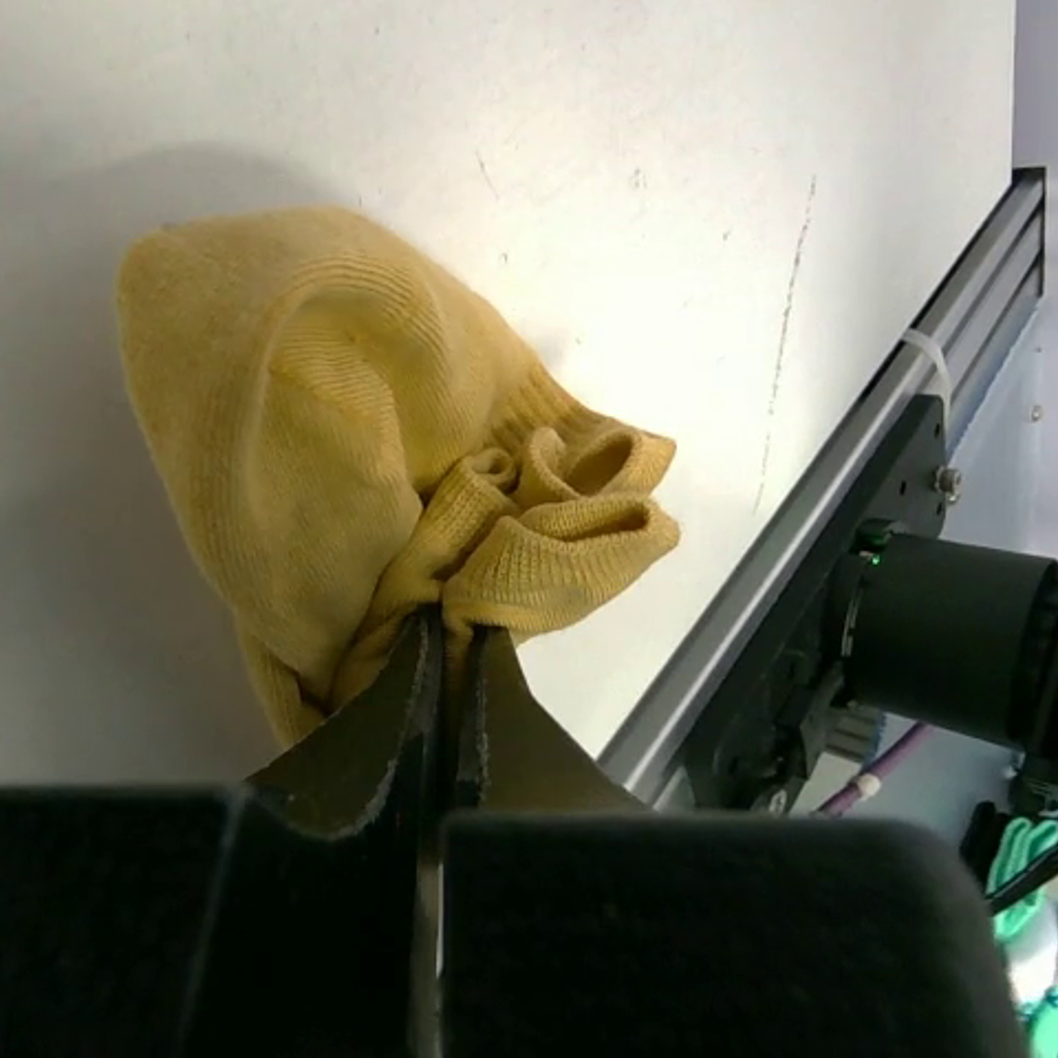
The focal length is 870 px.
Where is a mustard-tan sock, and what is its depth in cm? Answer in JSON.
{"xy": [371, 441], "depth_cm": 11.7}
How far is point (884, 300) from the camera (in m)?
0.31
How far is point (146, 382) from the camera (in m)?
0.10
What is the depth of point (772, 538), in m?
0.27
